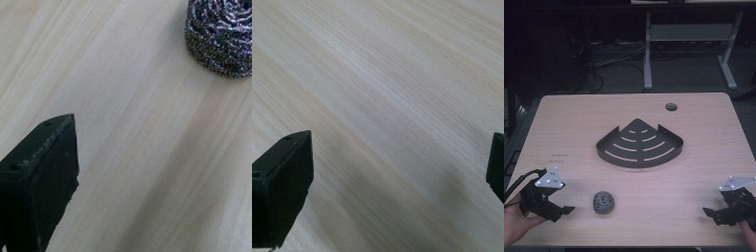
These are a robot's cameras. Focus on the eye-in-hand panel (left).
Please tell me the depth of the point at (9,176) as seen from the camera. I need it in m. The point at (9,176) appears at a camera distance of 0.068 m.
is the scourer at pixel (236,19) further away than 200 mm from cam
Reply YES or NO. NO
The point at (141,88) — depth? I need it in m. In camera coordinates, the point at (141,88) has a depth of 0.182 m.
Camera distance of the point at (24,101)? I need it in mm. Looking through the camera, the point at (24,101) is about 190 mm away.
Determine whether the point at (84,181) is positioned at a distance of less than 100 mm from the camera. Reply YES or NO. NO
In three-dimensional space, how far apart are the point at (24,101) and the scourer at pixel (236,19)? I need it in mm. Measured point to point, the point at (24,101) and the scourer at pixel (236,19) are 136 mm apart.
